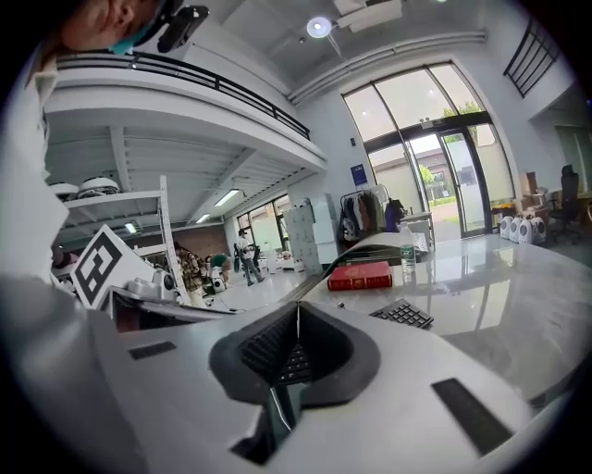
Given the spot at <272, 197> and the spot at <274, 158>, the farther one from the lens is the spot at <272, 197>.
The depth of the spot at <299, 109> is 3.45 m.
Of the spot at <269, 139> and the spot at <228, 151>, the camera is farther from the spot at <228, 151>.
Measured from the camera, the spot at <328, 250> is 3.10 m away.
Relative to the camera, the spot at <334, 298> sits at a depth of 0.53 m.
